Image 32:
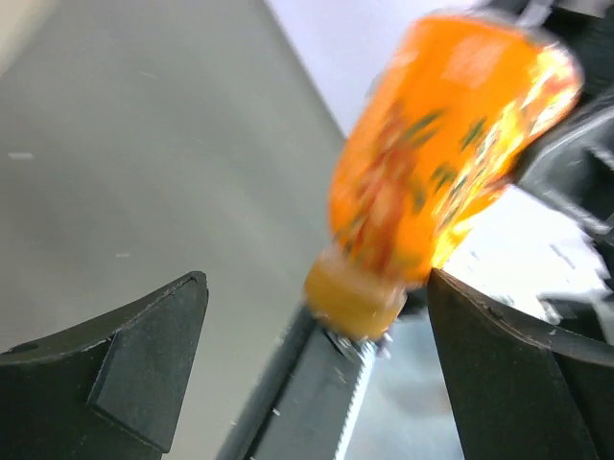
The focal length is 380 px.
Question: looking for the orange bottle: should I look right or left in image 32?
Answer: Right

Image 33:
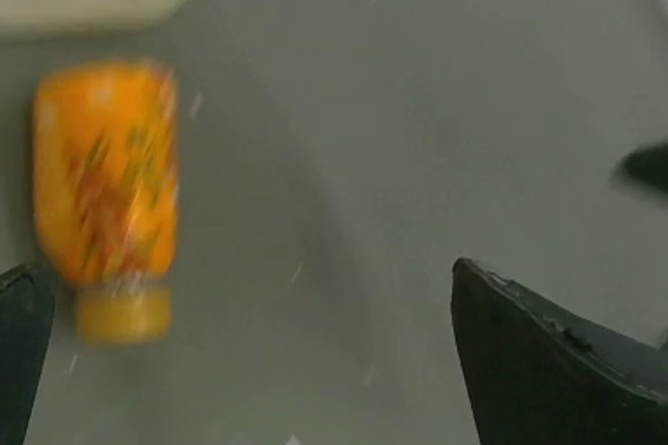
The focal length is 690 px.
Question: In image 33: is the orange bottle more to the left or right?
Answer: Left

